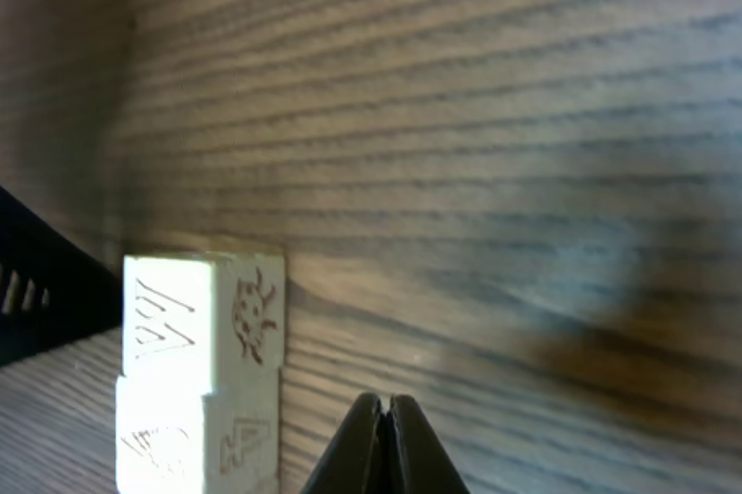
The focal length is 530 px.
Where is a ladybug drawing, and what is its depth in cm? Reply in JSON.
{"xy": [251, 299], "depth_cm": 13.1}
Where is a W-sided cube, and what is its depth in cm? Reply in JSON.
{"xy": [204, 328], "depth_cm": 11.8}
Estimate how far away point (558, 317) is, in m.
0.11
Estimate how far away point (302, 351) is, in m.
0.14
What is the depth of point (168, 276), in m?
0.12
